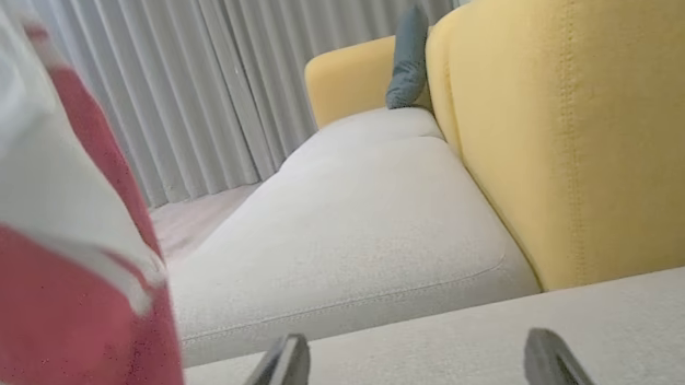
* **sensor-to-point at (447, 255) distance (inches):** 25.8
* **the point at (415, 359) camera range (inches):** 14.6
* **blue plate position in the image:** not in this picture
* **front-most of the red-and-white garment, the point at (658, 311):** red-and-white garment
